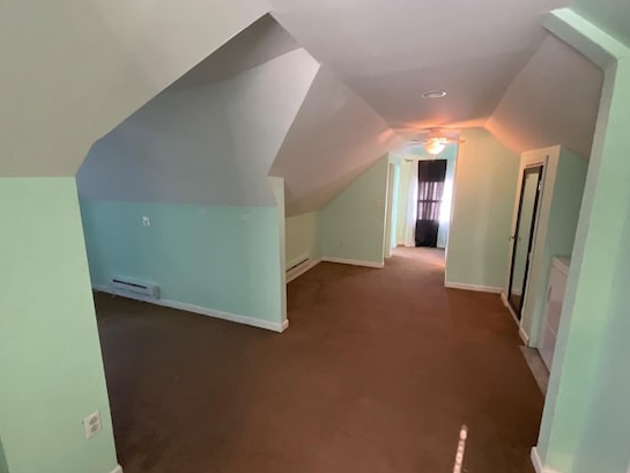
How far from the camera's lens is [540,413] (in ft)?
7.22

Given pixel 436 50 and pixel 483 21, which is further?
pixel 436 50

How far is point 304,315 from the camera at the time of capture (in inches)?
147

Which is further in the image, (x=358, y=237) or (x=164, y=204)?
(x=358, y=237)

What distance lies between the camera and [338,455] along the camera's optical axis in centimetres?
185

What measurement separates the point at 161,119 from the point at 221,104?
0.58m

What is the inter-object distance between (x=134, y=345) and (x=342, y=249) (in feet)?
12.7

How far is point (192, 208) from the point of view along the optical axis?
11.4 feet

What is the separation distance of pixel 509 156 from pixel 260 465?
4.32m

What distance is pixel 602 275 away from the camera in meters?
1.47

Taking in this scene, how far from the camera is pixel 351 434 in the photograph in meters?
2.01

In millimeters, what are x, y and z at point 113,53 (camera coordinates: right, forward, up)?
(-668, 1052, 604)

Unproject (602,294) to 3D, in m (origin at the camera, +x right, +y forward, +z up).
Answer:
(1.28, 1.48, -0.26)

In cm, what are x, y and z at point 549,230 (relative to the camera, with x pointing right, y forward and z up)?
(206, 291, 4)

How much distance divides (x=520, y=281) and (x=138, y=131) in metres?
4.11

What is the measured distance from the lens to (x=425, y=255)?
684 cm

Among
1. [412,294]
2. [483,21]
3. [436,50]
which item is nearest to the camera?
[483,21]

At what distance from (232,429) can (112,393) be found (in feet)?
3.43

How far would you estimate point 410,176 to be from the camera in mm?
7562

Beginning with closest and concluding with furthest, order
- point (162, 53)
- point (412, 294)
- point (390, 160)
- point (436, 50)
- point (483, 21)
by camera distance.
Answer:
point (162, 53), point (483, 21), point (436, 50), point (412, 294), point (390, 160)

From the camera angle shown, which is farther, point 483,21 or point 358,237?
point 358,237

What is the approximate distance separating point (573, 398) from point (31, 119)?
8.47 ft

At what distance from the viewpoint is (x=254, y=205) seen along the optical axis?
10.3 ft
